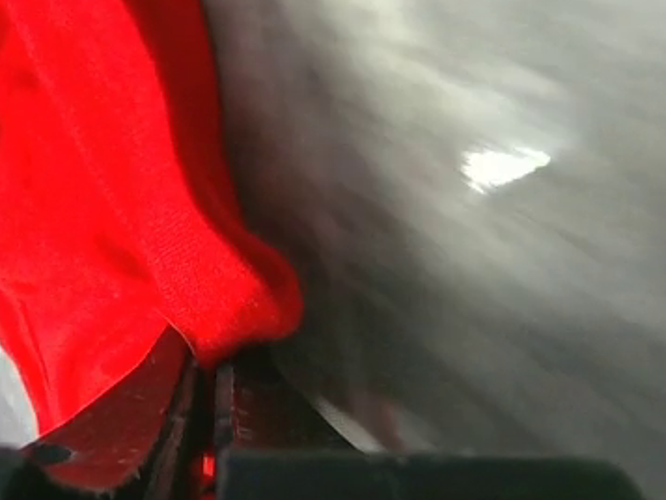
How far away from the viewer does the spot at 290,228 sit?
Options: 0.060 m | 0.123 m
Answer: 0.123 m
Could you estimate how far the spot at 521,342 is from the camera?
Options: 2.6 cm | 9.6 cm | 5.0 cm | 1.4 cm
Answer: 9.6 cm
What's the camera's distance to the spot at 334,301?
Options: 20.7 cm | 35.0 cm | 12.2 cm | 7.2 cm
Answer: 12.2 cm
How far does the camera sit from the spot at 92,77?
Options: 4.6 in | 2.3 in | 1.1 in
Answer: 4.6 in
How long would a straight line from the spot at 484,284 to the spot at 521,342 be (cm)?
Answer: 0.8 cm
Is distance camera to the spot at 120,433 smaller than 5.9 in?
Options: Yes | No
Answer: Yes
